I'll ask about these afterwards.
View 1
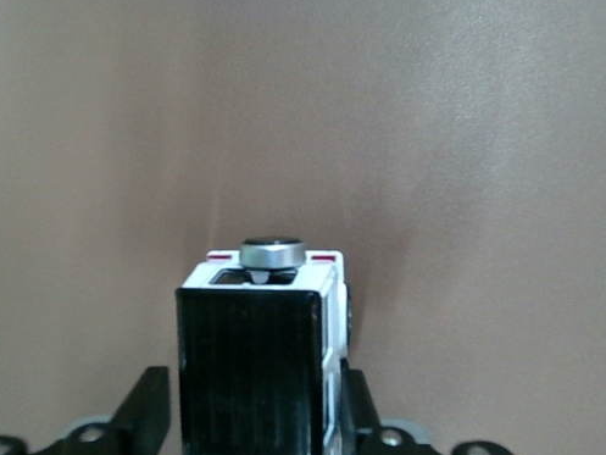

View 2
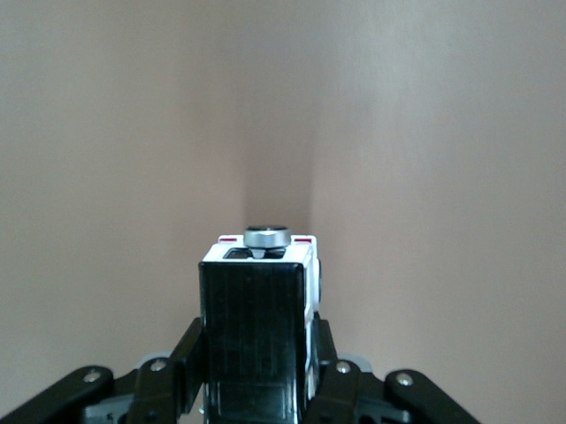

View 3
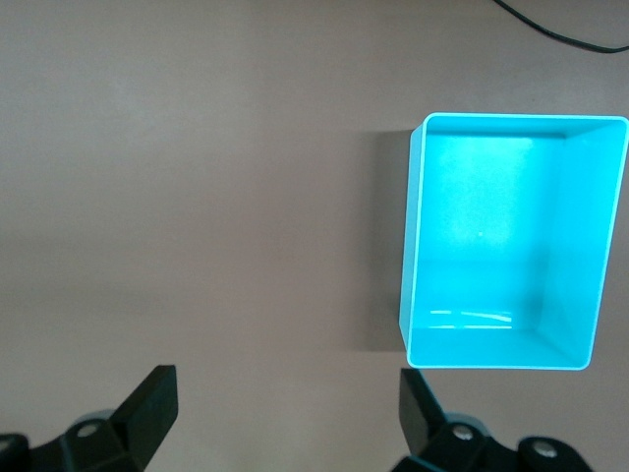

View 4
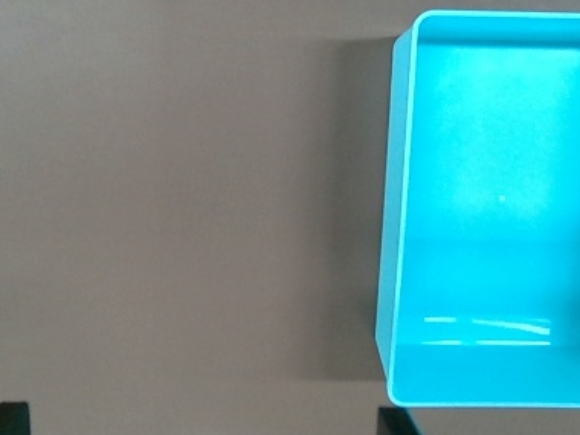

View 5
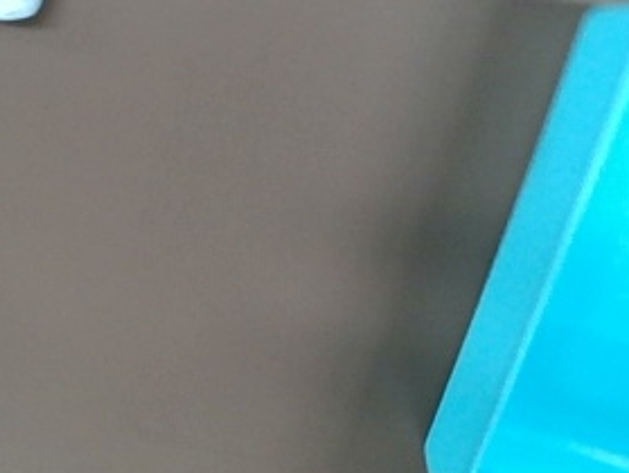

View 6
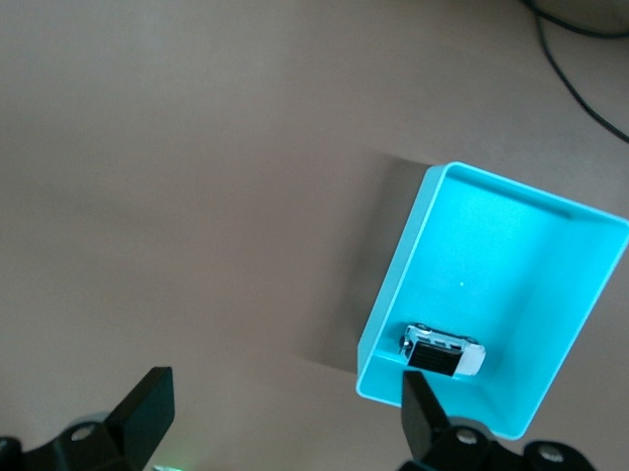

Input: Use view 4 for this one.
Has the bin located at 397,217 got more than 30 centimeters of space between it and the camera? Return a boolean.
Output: true
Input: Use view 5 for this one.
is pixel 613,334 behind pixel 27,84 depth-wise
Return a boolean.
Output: true
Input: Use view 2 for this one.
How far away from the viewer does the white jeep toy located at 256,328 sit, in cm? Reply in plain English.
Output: Around 14.3 centimeters.
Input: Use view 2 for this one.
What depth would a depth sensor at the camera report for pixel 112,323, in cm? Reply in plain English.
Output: Estimated at 30.2 centimeters.
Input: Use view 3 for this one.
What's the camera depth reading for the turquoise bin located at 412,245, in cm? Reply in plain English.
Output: 50.0 centimeters, roughly.
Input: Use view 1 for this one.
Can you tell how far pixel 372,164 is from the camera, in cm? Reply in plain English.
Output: It's about 17.4 centimeters away.
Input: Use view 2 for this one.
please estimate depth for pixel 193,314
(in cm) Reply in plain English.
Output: Pixel 193,314 sits about 28.9 centimeters away.
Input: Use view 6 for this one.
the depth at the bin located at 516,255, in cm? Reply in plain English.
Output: Close to 56.5 centimeters.
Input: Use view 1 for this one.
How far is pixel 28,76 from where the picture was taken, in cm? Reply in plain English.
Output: About 18.9 centimeters.
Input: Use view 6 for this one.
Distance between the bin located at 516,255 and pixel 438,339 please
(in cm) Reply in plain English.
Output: That's roughly 16.7 centimeters.
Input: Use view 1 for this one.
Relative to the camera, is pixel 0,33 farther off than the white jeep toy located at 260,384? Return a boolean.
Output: true
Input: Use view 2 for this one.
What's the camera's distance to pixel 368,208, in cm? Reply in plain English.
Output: Maybe 25.9 centimeters.
